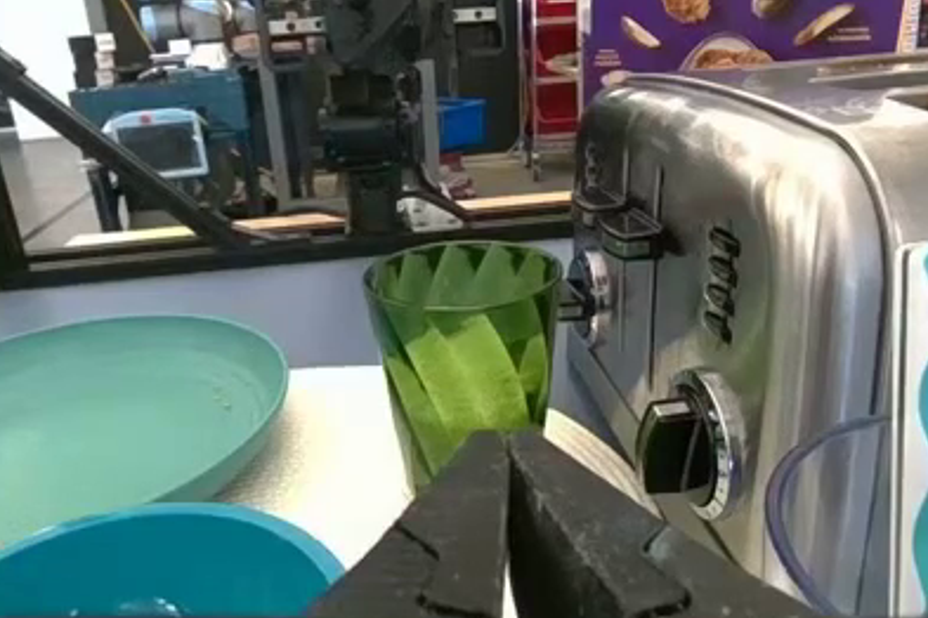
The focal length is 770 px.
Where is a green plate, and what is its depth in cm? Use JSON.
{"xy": [97, 416], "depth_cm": 46.1}
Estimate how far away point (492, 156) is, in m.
4.710
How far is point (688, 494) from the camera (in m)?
0.289
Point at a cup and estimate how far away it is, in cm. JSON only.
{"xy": [428, 321], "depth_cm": 30.8}
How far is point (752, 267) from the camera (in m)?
0.244
